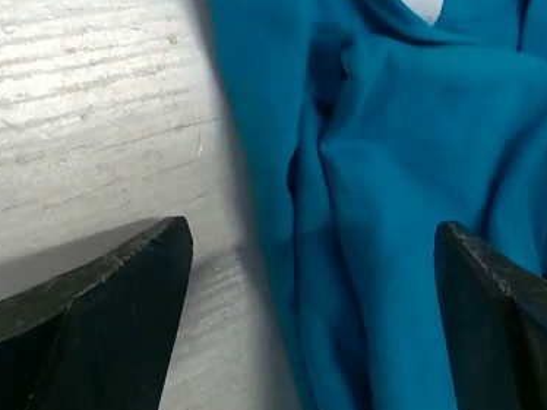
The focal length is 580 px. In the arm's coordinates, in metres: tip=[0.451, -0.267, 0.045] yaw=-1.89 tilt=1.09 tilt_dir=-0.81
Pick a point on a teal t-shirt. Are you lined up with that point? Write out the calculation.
Teal t-shirt: pixel (458, 148)
Spot straight below the gripper: (268, 228)
Error right in the picture ≈ 0.067 m
Error up in the picture ≈ 0.024 m
Picture right, in the arm's axes = (cos(yaw), sin(yaw)) = (cos(-1.89), sin(-1.89)) = (-0.314, -0.949)
Picture up, in the arm's axes = (-sin(yaw), cos(yaw)) = (0.949, -0.314)
Move = error right × picture right + error up × picture up = 0.067 × (-0.314, -0.949) + 0.024 × (0.949, -0.314) = (0.002, -0.071) m
New position = tip + move = (0.451, -0.267) + (0.002, -0.071) = (0.453, -0.338) m
Length of the move = √(0.002² + (-0.071)²) = 0.071 m
Lined up (within 0.02 m)? 0.071 ≥ 0.02, so no
